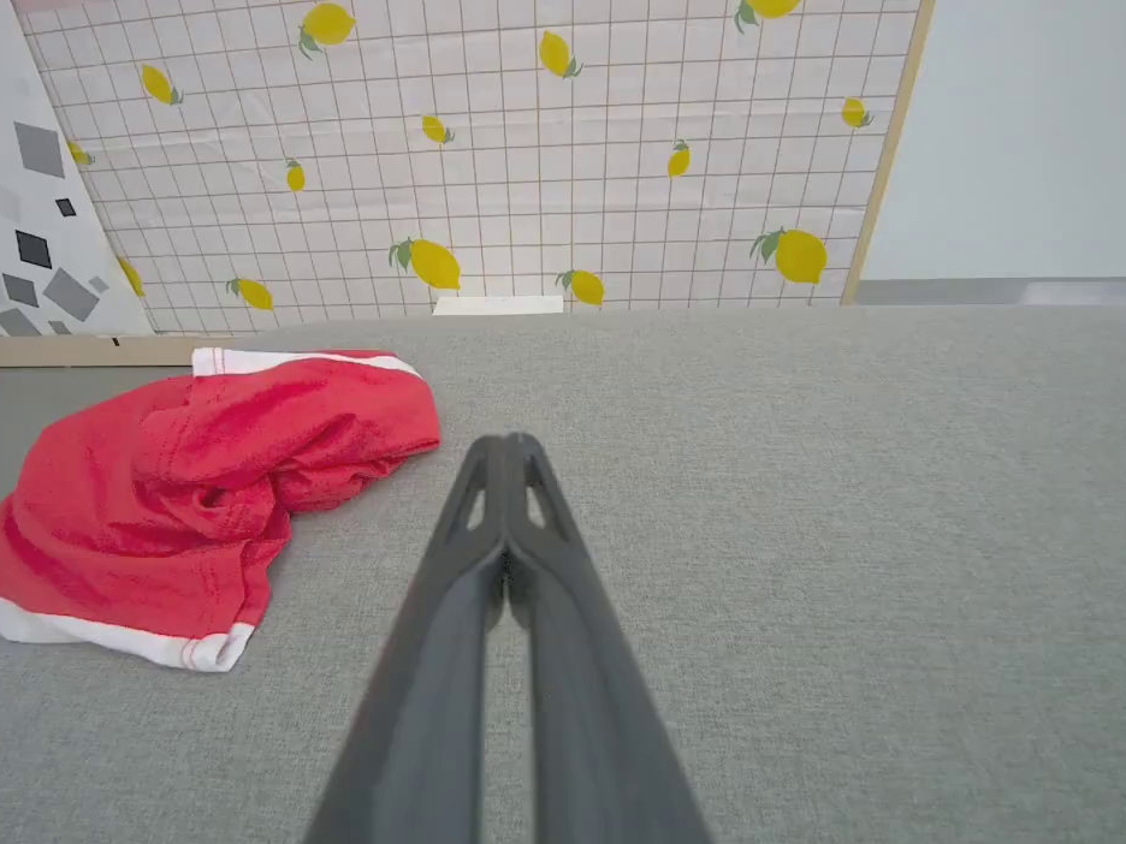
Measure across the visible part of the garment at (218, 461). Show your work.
True size ~ 19.3 cm
Endpoints: (49, 645), (319, 353)
Size in the image = sqrt((319 - 49)**2 + (645 - 353)**2) = 398 px
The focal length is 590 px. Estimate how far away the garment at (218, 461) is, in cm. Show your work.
Depth = focal length * true size / size in the image = 590 * 19.3 / 398 = 28.6 cm
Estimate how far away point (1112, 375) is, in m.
0.35
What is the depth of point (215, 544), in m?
0.28
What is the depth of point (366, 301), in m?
1.04
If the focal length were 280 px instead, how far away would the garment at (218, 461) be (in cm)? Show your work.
Depth = focal length * true size / size in the image = 280 * 19.3 / 398 = 13.6 cm
